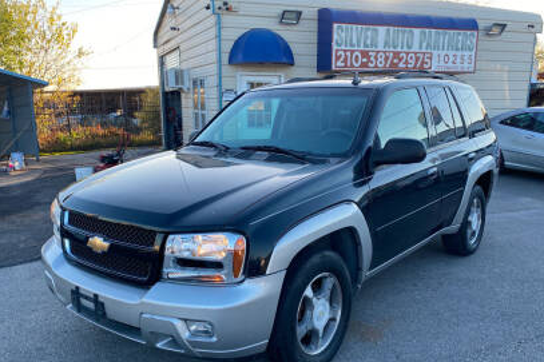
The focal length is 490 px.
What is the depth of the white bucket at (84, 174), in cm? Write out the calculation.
Opposite edges: (74, 172), (93, 172)
Real size: about 39.2 cm
Size in the image = 93 - 74 = 19 px
Distance = focal length * real size / size in the image = 490 * 39.2 / 19 = 1010.9 cm
